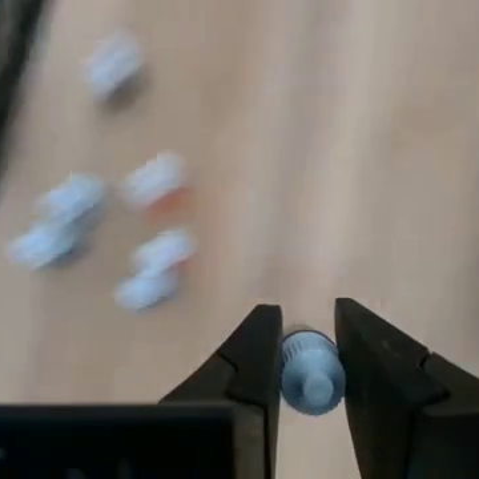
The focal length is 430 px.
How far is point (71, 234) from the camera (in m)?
0.24
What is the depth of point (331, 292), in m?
0.25
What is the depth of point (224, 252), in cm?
25.3
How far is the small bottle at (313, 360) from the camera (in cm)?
9.2
